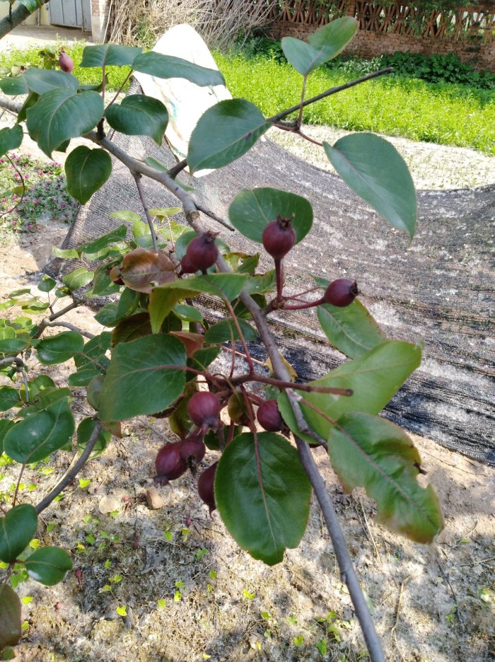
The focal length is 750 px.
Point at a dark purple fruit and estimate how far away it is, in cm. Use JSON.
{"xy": [208, 486], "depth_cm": 39.4}
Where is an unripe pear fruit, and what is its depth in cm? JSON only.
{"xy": [278, 237], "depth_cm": 36.8}
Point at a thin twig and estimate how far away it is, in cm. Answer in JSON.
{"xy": [72, 471], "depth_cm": 48.4}
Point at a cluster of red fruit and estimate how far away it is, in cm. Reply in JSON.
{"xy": [196, 446], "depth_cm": 38.5}
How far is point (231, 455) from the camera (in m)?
0.375
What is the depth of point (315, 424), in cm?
33.6
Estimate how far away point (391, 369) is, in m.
0.332
